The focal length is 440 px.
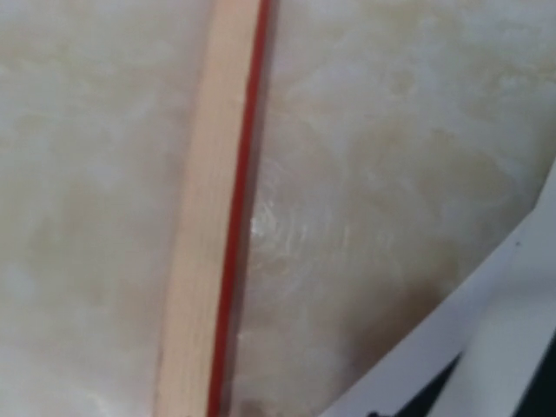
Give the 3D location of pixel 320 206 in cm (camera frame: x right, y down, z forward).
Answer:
(1.5, -0.1, 14.3)

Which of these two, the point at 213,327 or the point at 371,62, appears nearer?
the point at 213,327

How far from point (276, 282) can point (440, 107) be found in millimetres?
82

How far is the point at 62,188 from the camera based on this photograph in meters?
0.151

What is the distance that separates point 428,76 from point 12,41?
0.168m

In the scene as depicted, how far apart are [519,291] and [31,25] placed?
0.211m

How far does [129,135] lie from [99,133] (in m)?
0.012

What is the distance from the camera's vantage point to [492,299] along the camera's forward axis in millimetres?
129

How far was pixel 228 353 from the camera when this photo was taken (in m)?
0.137

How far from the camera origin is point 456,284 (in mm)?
135

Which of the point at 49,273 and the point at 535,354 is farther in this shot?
the point at 49,273

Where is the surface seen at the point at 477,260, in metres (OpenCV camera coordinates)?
(0.066, 0.017, 0.136)

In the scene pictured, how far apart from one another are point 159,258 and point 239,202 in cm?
3.2

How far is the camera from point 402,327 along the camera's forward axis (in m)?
0.134

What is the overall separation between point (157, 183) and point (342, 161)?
0.206 ft

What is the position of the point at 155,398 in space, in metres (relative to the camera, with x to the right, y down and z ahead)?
(-0.036, 0.058, 0.127)

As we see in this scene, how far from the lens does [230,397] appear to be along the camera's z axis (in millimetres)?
134

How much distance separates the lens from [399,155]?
14.4 cm

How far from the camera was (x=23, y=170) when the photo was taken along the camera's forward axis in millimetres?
153

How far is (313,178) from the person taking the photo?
0.145m
